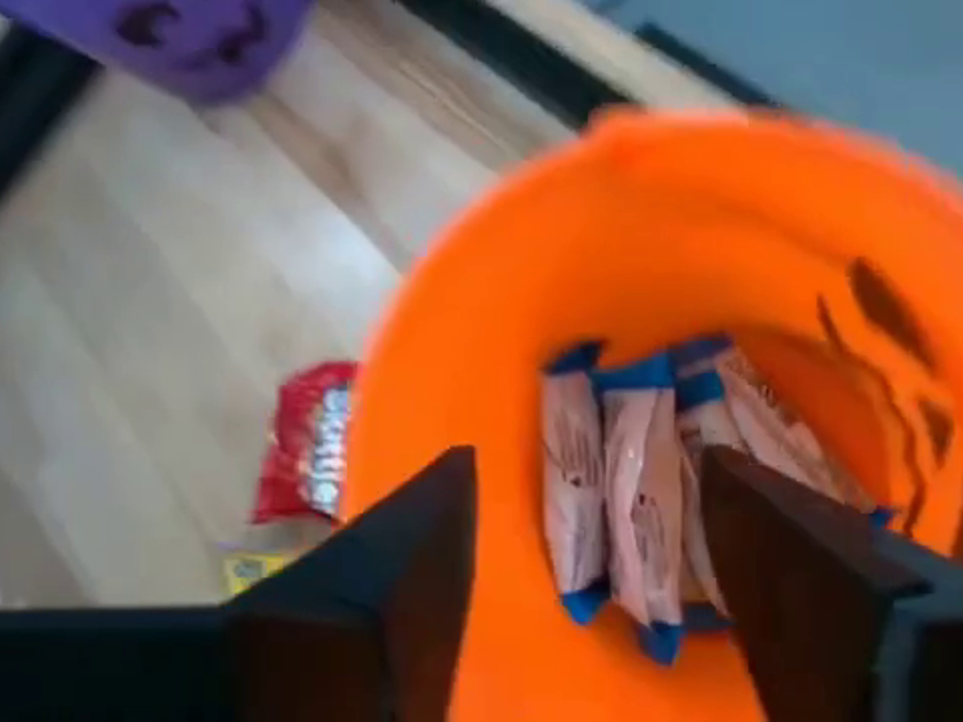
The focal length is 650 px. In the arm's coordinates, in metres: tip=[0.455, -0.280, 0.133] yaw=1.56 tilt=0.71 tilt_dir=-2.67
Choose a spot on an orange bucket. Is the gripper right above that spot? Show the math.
Orange bucket: at (761, 229)
Where the gripper would land: (708, 502)
Offset right in the image ~ 0.027 m
Offset up in the image ~ 0.063 m
Image right, in the arm's axes = (cos(yaw), sin(yaw)) = (cos(1.56), sin(1.56)) = (0.011, 1.000)
Image up, in the arm's axes = (-sin(yaw), cos(yaw)) = (-1.000, 0.011)
Move = offset right * image right + offset up * image up = 0.027 * (0.011, 1.000) + 0.063 * (-1.000, 0.011) = (-0.063, 0.028) m
Target = tip + move = (0.455, -0.280) + (-0.063, 0.028) = (0.392, -0.252) m
Distance to move = sqrt((-0.063)**2 + 0.028**2) = 0.069 m
Lined up (within 0.02 m)? 0.069 >= 0.02, so no
